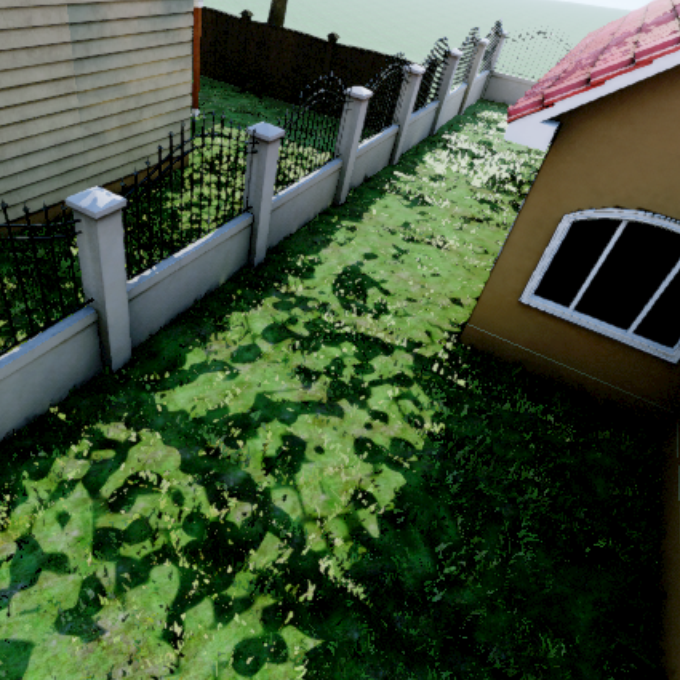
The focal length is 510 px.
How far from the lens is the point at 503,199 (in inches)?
525

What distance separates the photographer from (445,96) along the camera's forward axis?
51.3 feet

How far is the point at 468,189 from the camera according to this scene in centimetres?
1342

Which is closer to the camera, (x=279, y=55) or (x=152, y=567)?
(x=152, y=567)

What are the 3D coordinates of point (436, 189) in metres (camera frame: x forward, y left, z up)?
(13.05, -2.30, 3.75)

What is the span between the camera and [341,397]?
6.90 meters

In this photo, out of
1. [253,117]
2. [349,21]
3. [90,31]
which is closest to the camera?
[90,31]

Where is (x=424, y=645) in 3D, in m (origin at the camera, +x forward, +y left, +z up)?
(4.77, -0.72, -2.73)

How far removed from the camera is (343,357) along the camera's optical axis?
24.7 ft

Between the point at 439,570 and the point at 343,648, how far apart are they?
1299mm

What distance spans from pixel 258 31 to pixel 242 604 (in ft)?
53.9

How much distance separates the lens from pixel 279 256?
9.25 m

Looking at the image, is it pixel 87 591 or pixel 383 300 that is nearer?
pixel 87 591

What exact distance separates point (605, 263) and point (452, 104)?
494 inches

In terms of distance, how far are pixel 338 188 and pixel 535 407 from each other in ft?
20.2

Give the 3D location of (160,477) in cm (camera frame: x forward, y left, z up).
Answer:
(538, 196, -149)

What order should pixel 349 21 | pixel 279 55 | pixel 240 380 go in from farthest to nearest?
pixel 349 21
pixel 279 55
pixel 240 380

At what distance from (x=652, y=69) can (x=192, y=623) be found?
680cm

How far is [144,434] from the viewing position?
575 cm

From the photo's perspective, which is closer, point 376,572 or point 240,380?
point 376,572

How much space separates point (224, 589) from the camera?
15.4 ft

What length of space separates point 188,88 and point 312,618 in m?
10.1

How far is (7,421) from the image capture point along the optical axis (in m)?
5.15
